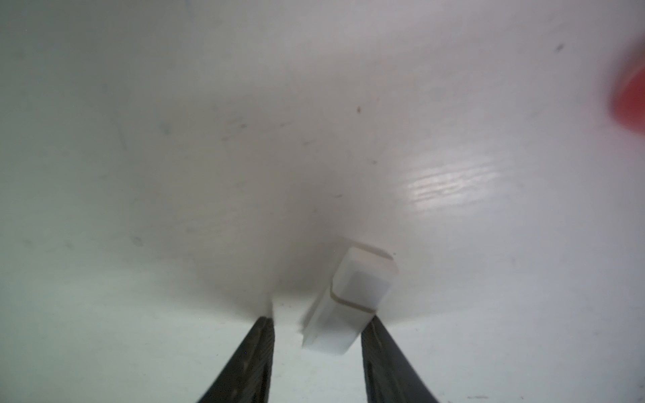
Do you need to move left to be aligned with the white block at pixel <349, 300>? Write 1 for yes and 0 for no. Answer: 0
